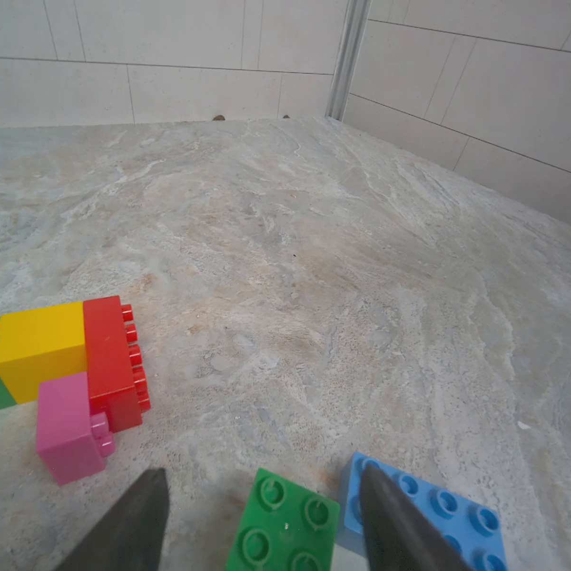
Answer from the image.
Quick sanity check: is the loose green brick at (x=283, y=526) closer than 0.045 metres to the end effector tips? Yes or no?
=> Yes
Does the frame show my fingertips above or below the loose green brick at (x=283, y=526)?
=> Above
